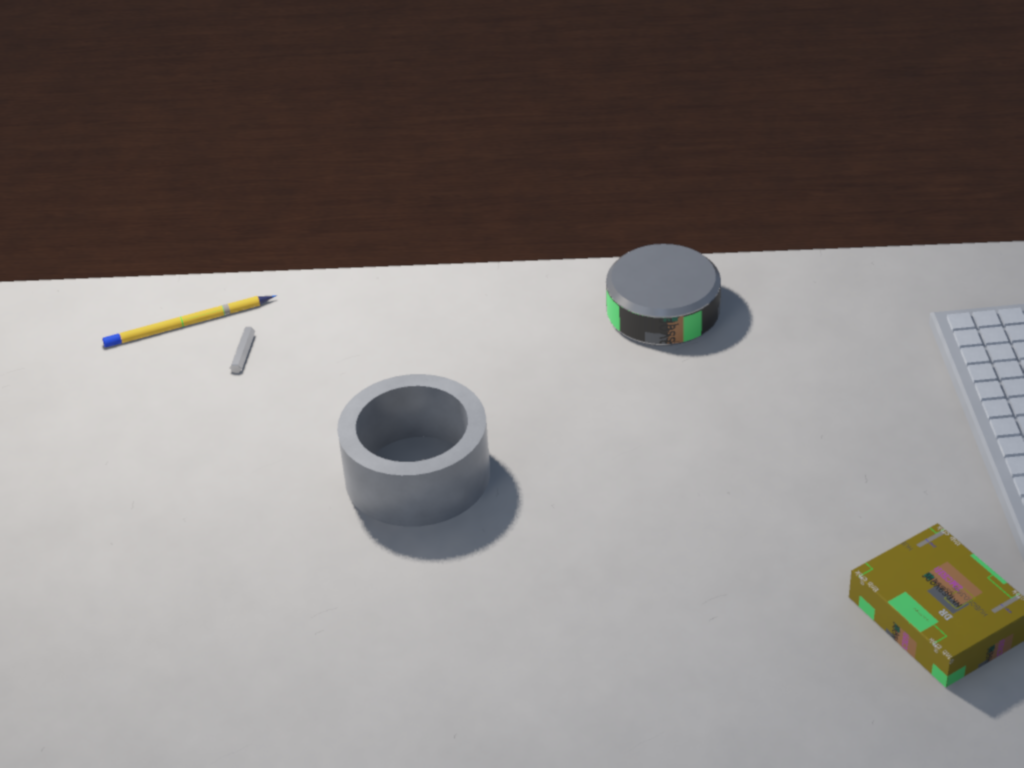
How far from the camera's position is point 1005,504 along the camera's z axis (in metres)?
1.27

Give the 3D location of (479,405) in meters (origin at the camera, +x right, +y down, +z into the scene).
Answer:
(-0.022, 0.015, 1.309)

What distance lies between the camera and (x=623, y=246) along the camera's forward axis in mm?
2747

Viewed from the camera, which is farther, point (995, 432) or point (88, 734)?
point (995, 432)

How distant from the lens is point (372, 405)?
132.2 cm

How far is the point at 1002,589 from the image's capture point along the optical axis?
119.0 cm

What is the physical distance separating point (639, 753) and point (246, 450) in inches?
14.94

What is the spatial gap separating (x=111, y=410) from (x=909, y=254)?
61.4cm

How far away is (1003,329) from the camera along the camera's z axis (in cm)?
139.4

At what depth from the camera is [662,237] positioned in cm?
275.8

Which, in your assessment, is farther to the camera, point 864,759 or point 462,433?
point 462,433

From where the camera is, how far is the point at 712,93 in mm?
3030

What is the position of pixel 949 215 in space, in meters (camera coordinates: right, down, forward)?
(0.626, -0.241, 2.764)

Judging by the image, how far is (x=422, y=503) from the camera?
4.197 ft

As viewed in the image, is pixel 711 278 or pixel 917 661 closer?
pixel 917 661

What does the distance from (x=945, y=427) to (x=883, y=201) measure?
150.5 centimetres

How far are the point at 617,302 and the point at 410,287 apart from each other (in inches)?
6.81
